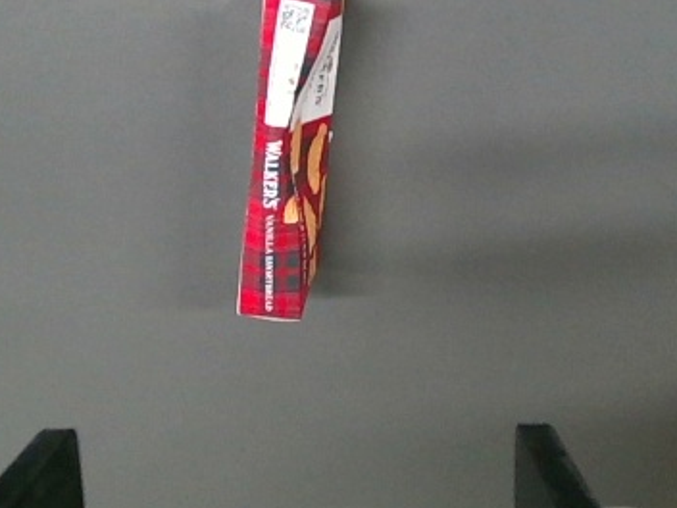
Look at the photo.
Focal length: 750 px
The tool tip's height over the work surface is 39 centimeters.
